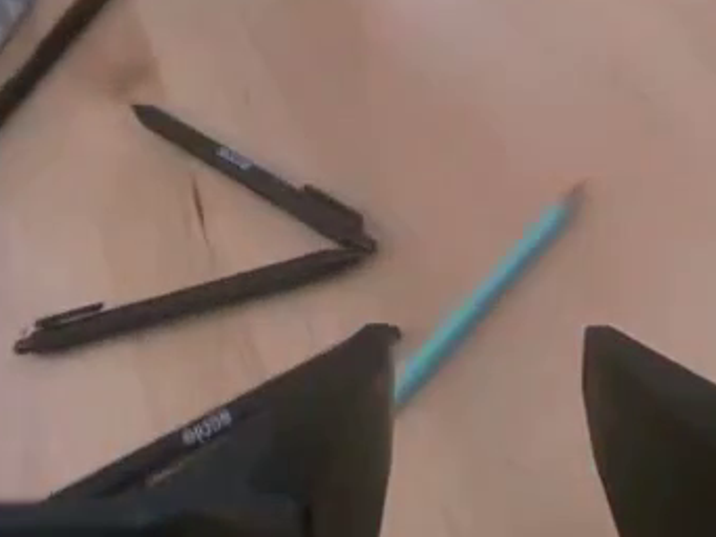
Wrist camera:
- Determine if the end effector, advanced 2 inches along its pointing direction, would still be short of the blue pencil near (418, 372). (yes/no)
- yes
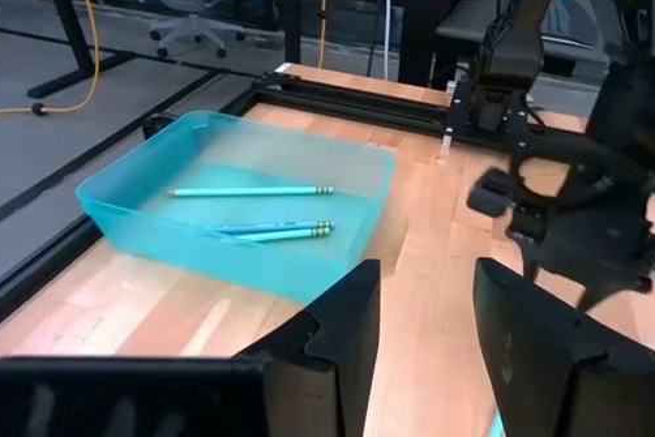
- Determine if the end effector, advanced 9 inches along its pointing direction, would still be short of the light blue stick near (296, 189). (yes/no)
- yes
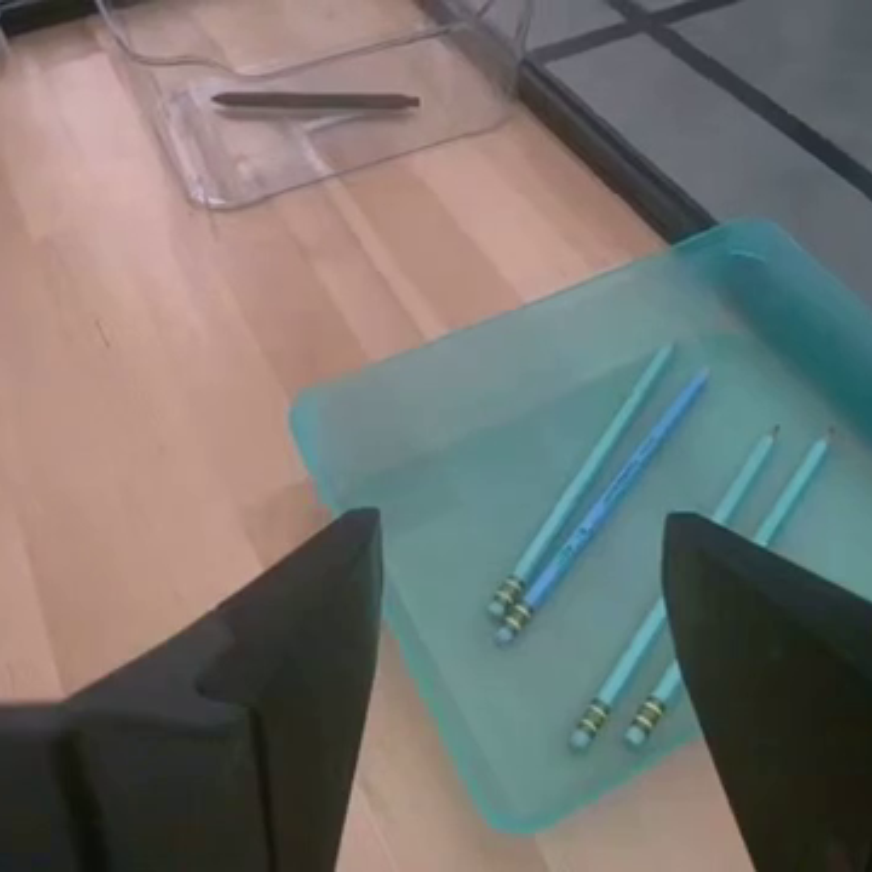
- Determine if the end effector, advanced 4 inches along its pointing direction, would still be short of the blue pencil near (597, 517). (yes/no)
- yes
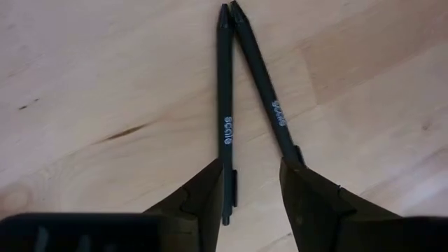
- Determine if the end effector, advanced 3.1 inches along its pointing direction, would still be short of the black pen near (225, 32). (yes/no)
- no
